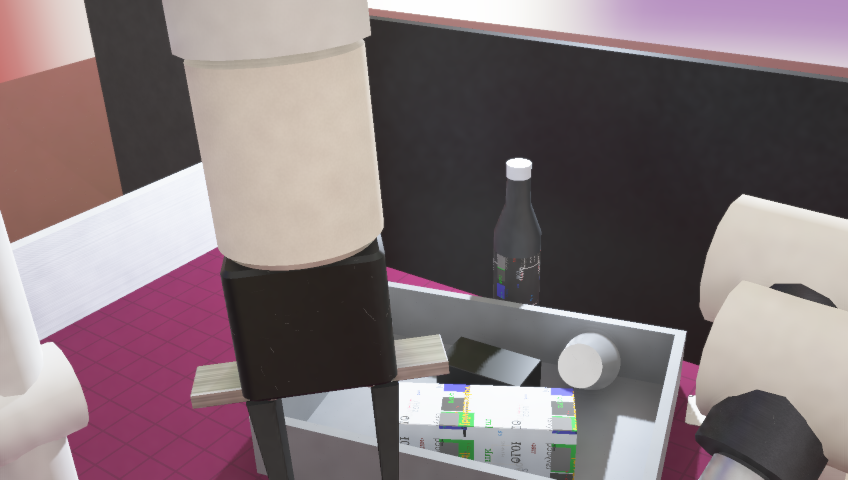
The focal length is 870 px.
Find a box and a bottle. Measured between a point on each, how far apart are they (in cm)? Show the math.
Box: pixel (493, 425), depth: about 87.0 cm
Bottle: pixel (517, 240), depth: about 107.6 cm
Offset across the image: about 19.0 cm
Depth offset = 107.6 - 87.0 = 20.6 cm
Straight-line distance = sqrt(offset across the image^2 + depth offset^2) = sqrt(19.0^2 + 20.6^2) = 28.0 cm
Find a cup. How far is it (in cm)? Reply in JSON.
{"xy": [589, 362], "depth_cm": 93.1}
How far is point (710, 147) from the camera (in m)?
1.212
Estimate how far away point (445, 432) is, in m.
0.877
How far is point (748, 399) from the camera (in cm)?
51.7
